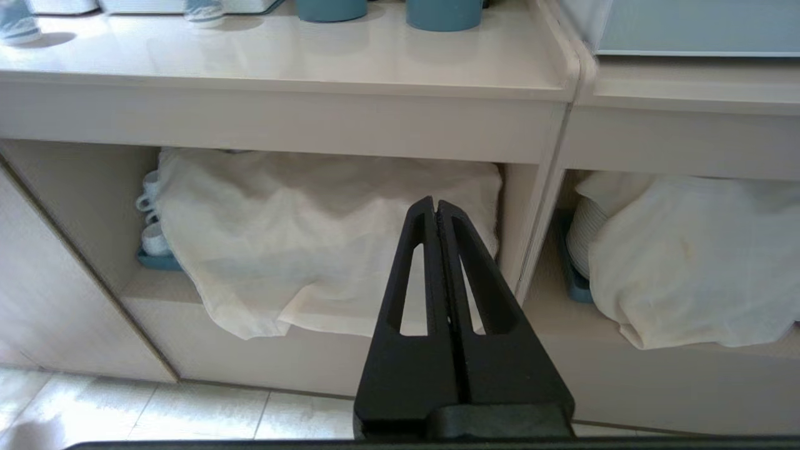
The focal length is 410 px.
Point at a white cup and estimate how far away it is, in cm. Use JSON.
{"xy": [154, 241], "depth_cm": 88.9}
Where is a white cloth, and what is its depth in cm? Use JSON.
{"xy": [282, 220], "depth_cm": 79.6}
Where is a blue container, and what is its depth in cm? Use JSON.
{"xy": [445, 19], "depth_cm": 60.0}
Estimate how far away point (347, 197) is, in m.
0.784
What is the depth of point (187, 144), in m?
0.573
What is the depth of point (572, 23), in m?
0.554
